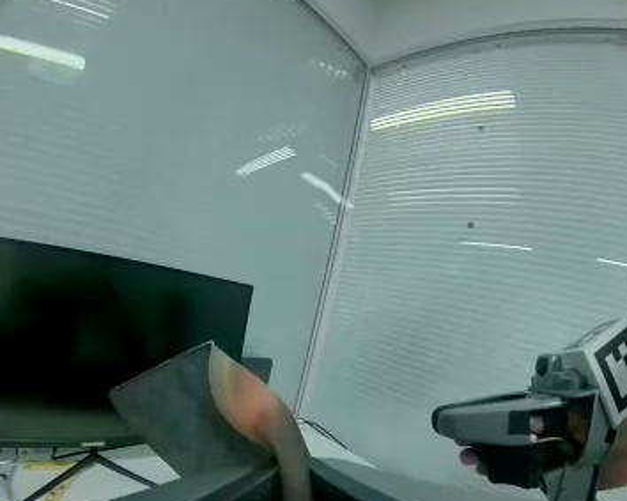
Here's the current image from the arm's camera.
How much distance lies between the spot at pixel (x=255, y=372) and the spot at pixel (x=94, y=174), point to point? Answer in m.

About 0.691 meters apart.

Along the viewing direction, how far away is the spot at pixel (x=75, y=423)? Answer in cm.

The camera is 29.9 centimeters from the spot at pixel (x=75, y=423).

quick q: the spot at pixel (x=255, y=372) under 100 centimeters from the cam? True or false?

True.

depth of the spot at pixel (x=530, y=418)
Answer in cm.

14.9 centimeters from the camera.

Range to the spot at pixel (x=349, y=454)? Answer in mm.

That's 694 millimeters.

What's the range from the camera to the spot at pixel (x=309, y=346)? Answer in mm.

Estimated at 1000 millimeters.

